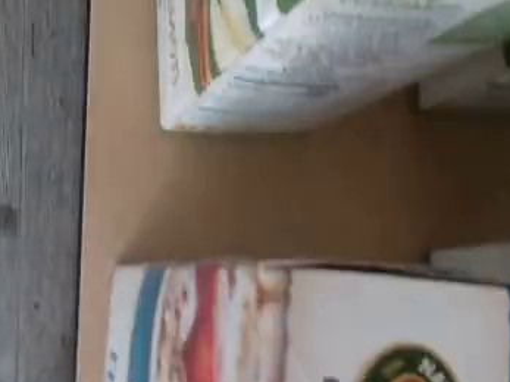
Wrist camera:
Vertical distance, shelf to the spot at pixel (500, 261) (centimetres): 6
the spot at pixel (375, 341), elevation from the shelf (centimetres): 20
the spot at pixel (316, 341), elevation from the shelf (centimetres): 20
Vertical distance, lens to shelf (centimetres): 35
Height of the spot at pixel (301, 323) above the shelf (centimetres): 20
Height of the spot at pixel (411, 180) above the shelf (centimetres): 0
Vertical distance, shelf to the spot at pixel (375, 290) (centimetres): 20
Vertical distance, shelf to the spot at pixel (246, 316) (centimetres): 19
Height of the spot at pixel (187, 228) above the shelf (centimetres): 0
